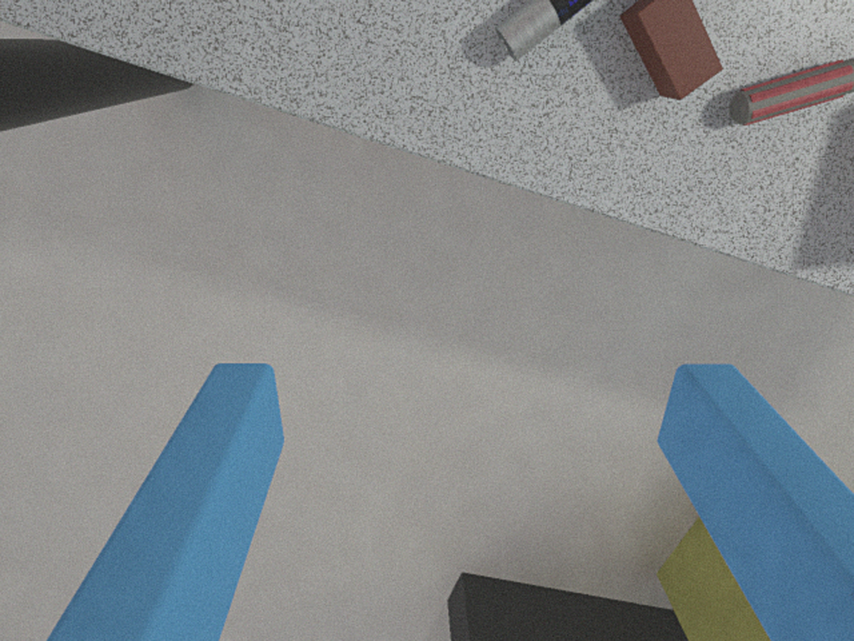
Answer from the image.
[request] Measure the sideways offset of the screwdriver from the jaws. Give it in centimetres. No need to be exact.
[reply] Right: 20cm
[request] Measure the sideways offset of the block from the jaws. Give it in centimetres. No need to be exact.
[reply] Right: 12cm
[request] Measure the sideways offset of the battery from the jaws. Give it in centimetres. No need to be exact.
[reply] Right: 5cm
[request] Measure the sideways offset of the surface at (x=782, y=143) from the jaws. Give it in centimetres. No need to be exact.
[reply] Right: 22cm
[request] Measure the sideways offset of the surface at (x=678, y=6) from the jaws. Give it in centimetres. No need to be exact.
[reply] Right: 12cm
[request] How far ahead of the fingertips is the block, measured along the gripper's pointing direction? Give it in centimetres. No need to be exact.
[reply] Around 24cm
